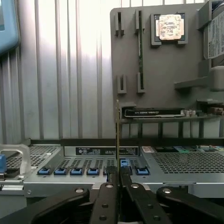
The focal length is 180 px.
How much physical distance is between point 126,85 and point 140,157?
0.429ft

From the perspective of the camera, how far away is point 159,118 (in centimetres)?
27.6

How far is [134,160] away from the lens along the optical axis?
0.323m

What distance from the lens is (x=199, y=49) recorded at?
338 millimetres

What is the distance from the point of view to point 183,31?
325 mm

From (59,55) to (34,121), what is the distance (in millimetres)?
139

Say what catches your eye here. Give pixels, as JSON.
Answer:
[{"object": "ram", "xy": [117, 135]}]

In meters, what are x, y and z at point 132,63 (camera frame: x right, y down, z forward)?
(0.038, -0.089, 0.339)

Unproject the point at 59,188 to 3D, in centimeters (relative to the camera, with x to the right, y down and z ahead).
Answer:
(-5.8, 8.4, 19.7)

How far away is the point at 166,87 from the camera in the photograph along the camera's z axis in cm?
34.3

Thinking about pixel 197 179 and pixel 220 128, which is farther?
pixel 220 128

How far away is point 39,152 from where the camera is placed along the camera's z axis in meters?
0.311

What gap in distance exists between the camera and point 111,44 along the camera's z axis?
0.339 m

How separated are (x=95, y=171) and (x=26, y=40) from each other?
0.286 meters

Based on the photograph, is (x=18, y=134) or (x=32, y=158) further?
(x=18, y=134)

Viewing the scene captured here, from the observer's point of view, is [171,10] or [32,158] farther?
[171,10]

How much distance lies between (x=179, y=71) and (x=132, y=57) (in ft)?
0.297

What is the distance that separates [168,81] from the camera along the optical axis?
1.124ft
